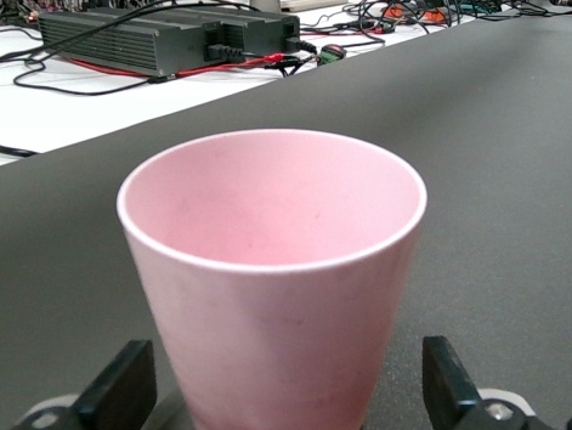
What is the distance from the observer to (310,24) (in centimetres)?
100.9

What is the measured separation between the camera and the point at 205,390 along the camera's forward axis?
0.389 ft

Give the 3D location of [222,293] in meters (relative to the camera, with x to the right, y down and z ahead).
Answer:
(-0.012, 0.015, 0.091)

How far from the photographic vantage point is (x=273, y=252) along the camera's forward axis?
0.16 m

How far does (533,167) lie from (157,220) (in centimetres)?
29.2

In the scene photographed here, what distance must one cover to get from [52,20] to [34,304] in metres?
0.57

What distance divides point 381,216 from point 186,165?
0.192 ft

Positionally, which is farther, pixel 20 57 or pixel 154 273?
pixel 20 57

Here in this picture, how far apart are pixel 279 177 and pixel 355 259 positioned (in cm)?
6.9

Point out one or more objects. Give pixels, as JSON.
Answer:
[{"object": "cup", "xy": [272, 259]}]

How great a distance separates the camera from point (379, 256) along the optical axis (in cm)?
9.3

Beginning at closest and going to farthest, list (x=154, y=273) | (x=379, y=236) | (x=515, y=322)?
(x=154, y=273) < (x=379, y=236) < (x=515, y=322)

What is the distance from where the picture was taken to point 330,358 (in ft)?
0.35

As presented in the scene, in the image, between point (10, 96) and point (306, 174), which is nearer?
point (306, 174)

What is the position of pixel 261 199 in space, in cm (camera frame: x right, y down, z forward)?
(-0.8, -0.5, 15.5)

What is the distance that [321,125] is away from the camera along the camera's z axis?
1.335 feet

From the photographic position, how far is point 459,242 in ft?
0.79

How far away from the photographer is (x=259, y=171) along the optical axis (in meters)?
0.15
